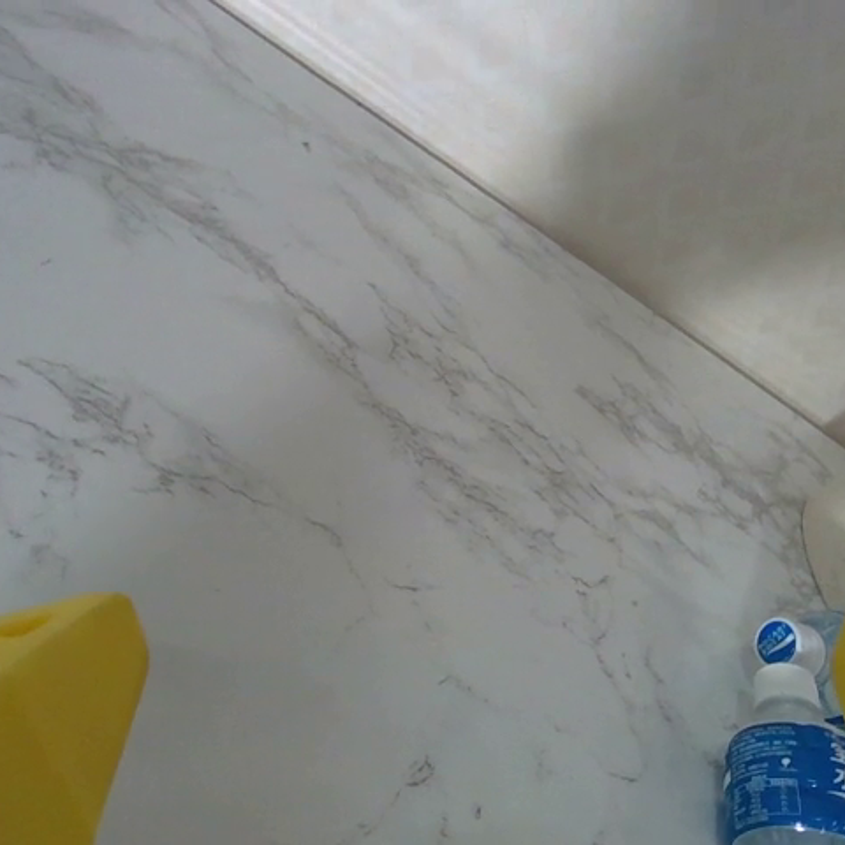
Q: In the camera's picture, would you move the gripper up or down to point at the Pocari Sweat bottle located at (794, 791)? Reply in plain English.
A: To aim directly at the Pocari Sweat bottle located at (794, 791), the end effector must shift, in its own camera frame, down.
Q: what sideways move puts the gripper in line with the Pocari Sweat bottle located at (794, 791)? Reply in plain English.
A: The sideways correction needed to align the end effector with the Pocari Sweat bottle located at (794, 791) is 12.9 centimeters right.
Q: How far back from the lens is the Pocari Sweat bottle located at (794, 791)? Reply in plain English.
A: The Pocari Sweat bottle located at (794, 791) appears at a camera distance of 28.7 centimeters.
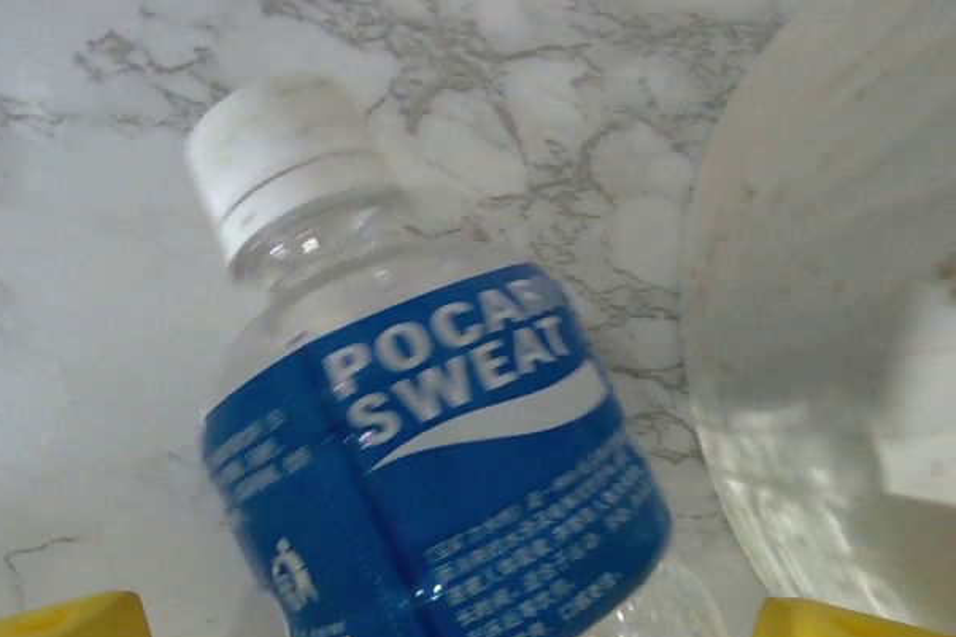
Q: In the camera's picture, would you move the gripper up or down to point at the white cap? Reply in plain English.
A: To aim directly at the white cap, the end effector must shift, in its own camera frame, up.
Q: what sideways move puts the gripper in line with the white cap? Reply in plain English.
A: The sideways correction needed to align the end effector with the white cap is 3.7 centimeters left.
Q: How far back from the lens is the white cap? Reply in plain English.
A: The white cap appears at a camera distance of 13.9 centimeters.
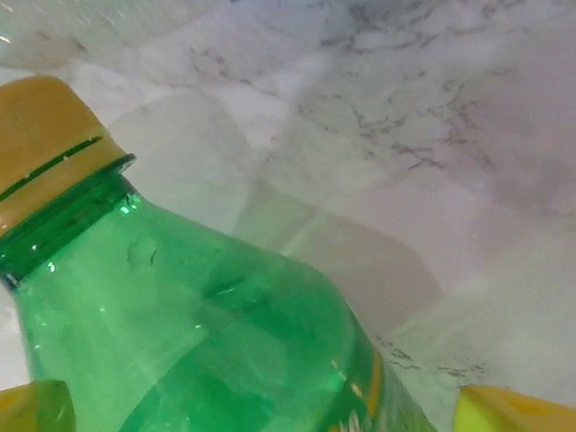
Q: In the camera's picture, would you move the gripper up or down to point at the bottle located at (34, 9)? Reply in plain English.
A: To aim directly at the bottle located at (34, 9), the end effector must shift, in its own camera frame, up.
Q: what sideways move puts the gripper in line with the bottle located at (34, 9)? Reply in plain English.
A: The sideways correction needed to align the end effector with the bottle located at (34, 9) is 4.8 centimeters left.
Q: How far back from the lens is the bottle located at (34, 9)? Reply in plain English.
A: The bottle located at (34, 9) appears at a camera distance of 9.5 centimeters.
